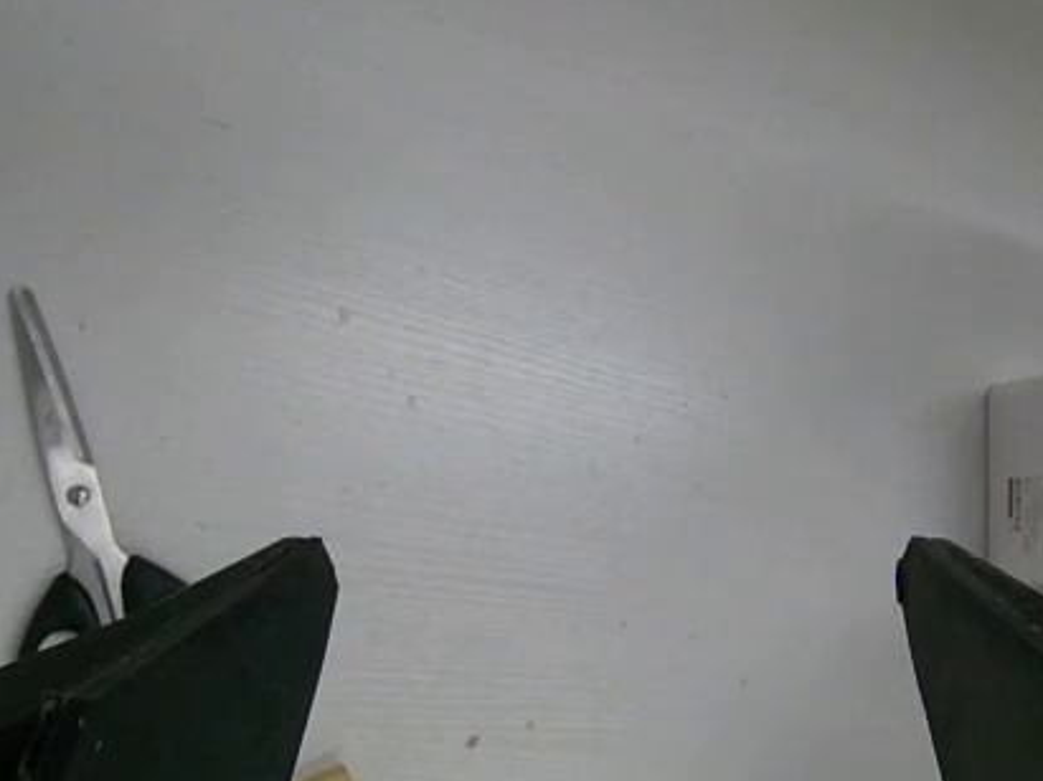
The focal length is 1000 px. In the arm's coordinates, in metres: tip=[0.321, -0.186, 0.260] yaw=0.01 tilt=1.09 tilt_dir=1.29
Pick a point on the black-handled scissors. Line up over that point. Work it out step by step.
Black-handled scissors: at (102, 587)
Where the gripper would land: (314, 570)
Error right in the picture ≈ -0.069 m
Error up in the picture ≈ -0.006 m
Picture right, in the arm's axes = (cos(yaw), sin(yaw)) = (cos(0.01), sin(0.01)) = (1.000, 0.010)
Picture up, in the arm's axes = (-sin(yaw), cos(yaw)) = (-0.010, 1.000)
Move = error right · picture right + error up · picture up = -0.069 · (1.000, 0.010) + (-0.006) · (-0.010, 1.000) = (-0.069, -0.007) m
Target = tip + move = (0.321, -0.186) + (-0.069, -0.007) = (0.252, -0.193) m
Distance to move = √((-0.069)² + (-0.007)²) = 0.069 m
Lined up already (within 0.02 m)? 0.069 ≥ 0.02, so no
